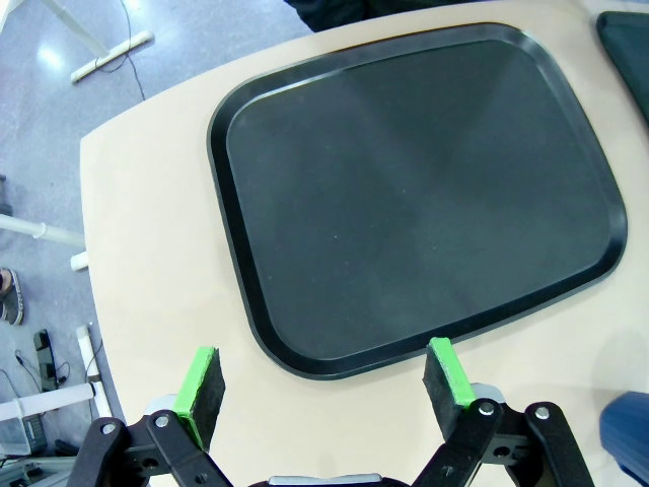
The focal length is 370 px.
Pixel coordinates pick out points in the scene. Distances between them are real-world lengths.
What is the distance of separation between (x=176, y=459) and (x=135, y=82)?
1.745 meters

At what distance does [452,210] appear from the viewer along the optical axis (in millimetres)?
280

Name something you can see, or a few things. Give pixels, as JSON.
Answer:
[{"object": "blue mug", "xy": [627, 445]}]

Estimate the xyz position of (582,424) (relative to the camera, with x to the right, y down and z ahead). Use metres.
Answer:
(0.231, 0.157, 0.243)

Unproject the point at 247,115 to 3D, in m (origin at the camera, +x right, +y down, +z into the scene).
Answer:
(-0.068, -0.121, 0.311)

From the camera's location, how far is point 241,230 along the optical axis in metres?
0.292

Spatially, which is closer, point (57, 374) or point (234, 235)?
point (234, 235)

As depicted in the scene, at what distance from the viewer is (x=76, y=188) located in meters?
1.339

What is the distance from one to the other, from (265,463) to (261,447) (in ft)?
0.048

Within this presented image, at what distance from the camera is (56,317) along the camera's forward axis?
4.121 ft

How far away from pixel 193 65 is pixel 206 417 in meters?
1.597

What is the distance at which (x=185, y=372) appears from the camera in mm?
288

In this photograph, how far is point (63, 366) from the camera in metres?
1.222

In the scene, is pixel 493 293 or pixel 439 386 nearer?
pixel 439 386

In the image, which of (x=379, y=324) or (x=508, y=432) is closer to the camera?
(x=508, y=432)

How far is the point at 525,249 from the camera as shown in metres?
0.269

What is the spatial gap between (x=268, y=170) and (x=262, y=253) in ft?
0.228

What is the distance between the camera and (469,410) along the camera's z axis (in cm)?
9.2
